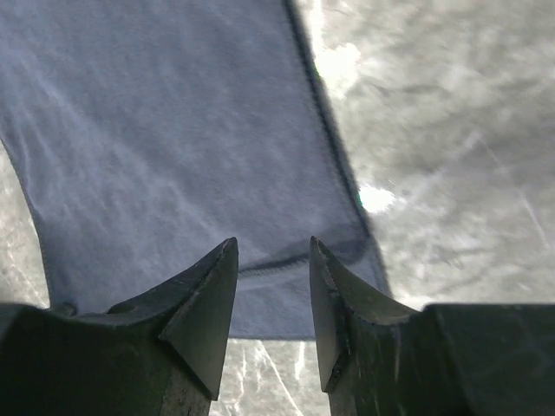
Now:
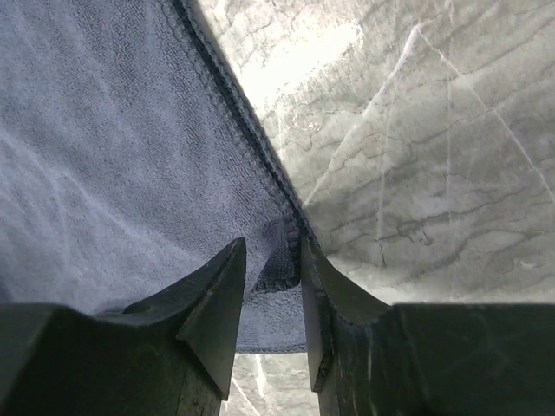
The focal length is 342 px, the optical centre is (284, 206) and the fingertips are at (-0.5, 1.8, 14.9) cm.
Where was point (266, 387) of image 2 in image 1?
[303, 371]
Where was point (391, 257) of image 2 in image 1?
[432, 275]
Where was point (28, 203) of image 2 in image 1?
[113, 202]
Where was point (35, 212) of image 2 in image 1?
[118, 210]
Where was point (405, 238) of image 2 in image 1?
[444, 262]
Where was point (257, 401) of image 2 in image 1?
[291, 384]
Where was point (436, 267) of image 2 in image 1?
[463, 284]
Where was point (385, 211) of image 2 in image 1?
[434, 243]
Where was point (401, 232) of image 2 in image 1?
[442, 258]
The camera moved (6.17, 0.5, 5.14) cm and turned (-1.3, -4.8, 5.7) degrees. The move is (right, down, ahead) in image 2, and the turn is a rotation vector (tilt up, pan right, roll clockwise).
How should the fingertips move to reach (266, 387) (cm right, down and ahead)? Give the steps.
In image 1: (303, 371)
Lens distortion: small
Corrected for the turn = (303, 371) rotated by (1.3, 4.8, -5.7) degrees = (348, 359)
Disparity in x = 348 - 266 = 82 px
Pixels from centre = 348 - 284 = 64 px
Depth = (focal length × move right - pixels from centre × move ahead) / disparity = (342 × 6.17 - 64 × 5.14) / 82 = (2110.14 - 328.96) / 82 = 1781.18 / 82 = 21.7 cm
Right of the camera = (x - centre x) × depth / focal length = (266 - 284) × 21.7 / 342 = -1.1 cm
Down from the camera = (y - centre y) × depth / focal length = (387 - 206) × 21.7 / 342 = 11.5 cm
Offset = (right, down, depth) - fingertips = (-1.1, 11.5, 21.7) - (-0.5, 1.8, 14.9) = (-0.6, 9.7, 6.8) cm
If I closed now, would that point be between the fingertips? no
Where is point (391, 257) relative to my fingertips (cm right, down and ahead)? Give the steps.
In image 1: (432, 275)
Lens distortion: small
Corrected for the turn = (432, 275) rotated by (1.3, 4.8, -5.7) degrees = (473, 253)
Disparity in x = 473 - 391 = 82 px
Pixels from centre = 473 - 284 = 189 px
Depth = (focal length × move right - pixels from centre × move ahead) / disparity = (342 × 6.17 - 189 × 5.14) / 82 = (2110.14 - 971.46) / 82 = 1138.68 / 82 = 13.9 cm
Right of the camera = (x - centre x) × depth / focal length = (391 - 284) × 13.9 / 342 = 4.3 cm
Down from the camera = (y - centre y) × depth / focal length = (257 - 206) × 13.9 / 342 = 2.1 cm
Offset = (right, down, depth) - fingertips = (4.3, 2.1, 13.9) - (-0.5, 1.8, 14.9) = (4.8, 0.3, -1.0) cm
If I closed now, would that point be between the fingertips? maybe
